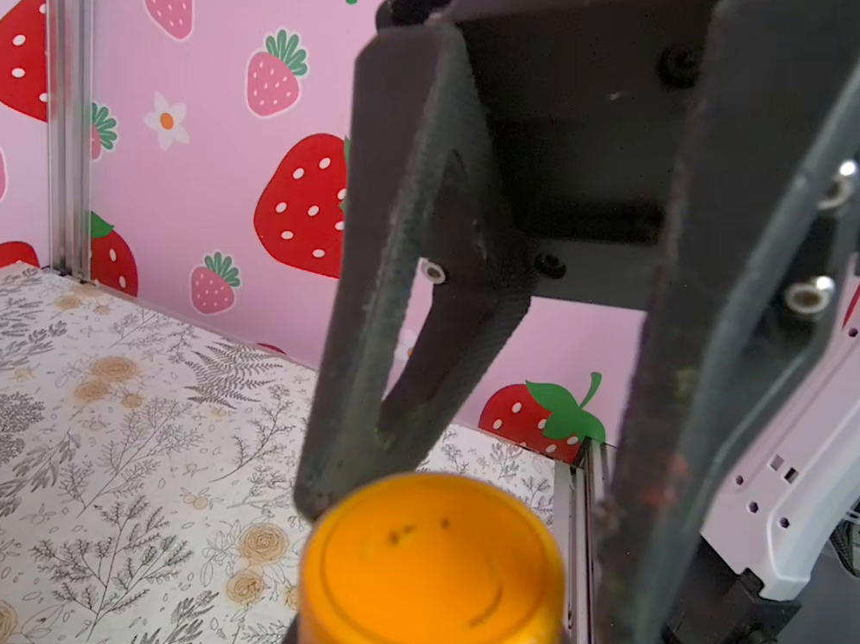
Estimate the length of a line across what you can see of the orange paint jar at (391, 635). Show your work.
True span: about 2.9 cm
Opposite edges: (301, 635), (560, 635)
Span in the image = 560 - 301 = 259 px
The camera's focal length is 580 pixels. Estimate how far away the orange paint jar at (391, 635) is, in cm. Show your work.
Depth = focal length * true span / span in the image = 580 * 2.9 / 259 = 6.5 cm
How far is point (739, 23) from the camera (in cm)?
7.8
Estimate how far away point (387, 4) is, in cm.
12.8
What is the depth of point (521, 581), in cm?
6.8
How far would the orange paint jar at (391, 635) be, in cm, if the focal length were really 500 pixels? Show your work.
Depth = focal length * true span / span in the image = 500 * 2.9 / 259 = 5.6 cm
